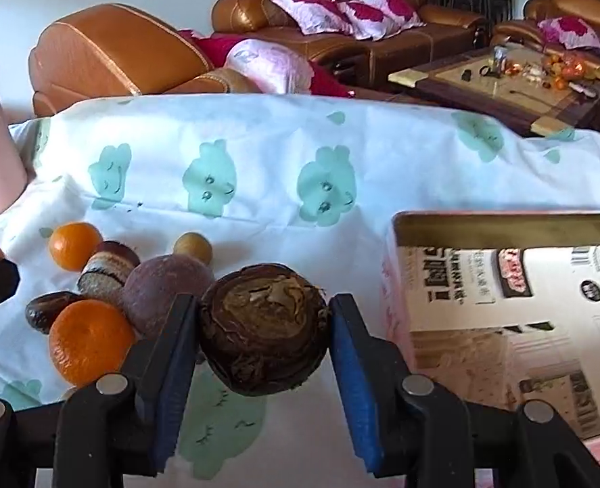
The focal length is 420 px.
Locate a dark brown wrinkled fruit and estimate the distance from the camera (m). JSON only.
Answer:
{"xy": [264, 328], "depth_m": 0.109}

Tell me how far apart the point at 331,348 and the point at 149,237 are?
218 millimetres

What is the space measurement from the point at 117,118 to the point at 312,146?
0.610 feet

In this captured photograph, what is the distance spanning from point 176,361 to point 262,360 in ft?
0.084

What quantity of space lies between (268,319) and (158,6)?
2567mm

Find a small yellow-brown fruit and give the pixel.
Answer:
(193, 248)

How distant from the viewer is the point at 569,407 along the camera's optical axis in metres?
0.173

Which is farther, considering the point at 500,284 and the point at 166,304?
the point at 500,284

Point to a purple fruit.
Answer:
(166, 294)

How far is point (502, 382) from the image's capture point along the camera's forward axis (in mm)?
192

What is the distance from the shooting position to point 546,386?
0.185 m

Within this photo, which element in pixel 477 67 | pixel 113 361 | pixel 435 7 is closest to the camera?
pixel 113 361

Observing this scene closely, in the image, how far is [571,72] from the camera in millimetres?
1578

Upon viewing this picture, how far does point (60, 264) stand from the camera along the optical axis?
0.251 metres

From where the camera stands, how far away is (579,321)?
0.706ft

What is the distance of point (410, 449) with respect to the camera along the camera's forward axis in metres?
0.070

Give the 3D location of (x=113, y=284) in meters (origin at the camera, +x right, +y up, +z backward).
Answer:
(-0.106, -0.025, -0.222)

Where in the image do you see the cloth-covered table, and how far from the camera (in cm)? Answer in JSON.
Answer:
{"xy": [256, 166], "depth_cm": 31.1}

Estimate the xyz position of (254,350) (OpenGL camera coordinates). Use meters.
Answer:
(-0.012, -0.029, -0.108)

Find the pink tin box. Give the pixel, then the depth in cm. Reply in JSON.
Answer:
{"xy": [561, 321], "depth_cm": 21.7}

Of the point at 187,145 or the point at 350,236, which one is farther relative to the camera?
the point at 187,145

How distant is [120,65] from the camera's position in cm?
101.1
